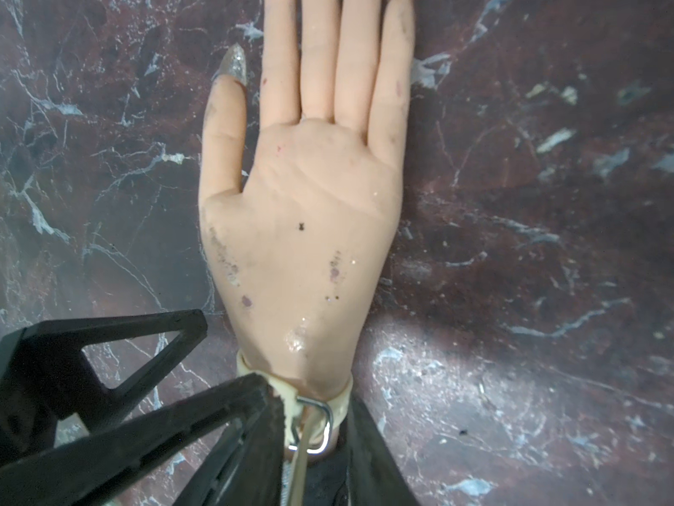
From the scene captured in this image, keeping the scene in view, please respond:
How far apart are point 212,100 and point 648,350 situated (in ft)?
0.607

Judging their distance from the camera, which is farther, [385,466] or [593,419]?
[593,419]

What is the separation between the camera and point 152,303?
202mm

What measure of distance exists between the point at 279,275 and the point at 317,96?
69 millimetres

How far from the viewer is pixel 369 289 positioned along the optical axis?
111 millimetres

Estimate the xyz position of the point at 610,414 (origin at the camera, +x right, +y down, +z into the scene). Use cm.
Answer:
(10.0, 5.5, 11.4)

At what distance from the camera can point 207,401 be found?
95 mm

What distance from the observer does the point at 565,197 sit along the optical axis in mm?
109

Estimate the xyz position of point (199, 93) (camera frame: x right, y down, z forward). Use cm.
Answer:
(-8.2, -8.8, 16.1)

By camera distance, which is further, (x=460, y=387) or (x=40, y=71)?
(x=40, y=71)

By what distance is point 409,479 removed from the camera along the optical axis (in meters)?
0.146

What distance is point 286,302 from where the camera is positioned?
10.8 centimetres

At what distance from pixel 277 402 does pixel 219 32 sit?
0.175 m

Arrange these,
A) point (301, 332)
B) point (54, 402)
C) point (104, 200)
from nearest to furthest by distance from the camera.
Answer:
point (301, 332) → point (54, 402) → point (104, 200)

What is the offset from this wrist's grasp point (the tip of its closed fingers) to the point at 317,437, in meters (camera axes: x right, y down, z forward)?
(-0.001, 0.020, 0.020)

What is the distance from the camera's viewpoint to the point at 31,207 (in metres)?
0.253

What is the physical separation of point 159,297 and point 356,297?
165 millimetres

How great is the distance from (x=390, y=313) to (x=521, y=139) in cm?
8.4

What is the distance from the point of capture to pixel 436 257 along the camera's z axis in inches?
5.02

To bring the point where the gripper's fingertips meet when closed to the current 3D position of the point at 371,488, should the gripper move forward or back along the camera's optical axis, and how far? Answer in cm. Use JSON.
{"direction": "back", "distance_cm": 3.3}

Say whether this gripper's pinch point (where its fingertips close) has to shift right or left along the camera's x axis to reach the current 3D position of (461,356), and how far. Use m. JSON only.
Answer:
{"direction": "right", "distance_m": 0.061}

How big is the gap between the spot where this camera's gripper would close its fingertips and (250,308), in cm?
4.2

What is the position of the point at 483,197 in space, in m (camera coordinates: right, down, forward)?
(0.058, -0.021, 0.118)

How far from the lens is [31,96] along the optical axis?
22.8 cm

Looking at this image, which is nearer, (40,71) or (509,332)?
(509,332)

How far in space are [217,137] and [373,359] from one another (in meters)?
0.120

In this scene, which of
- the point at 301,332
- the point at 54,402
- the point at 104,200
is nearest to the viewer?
the point at 301,332
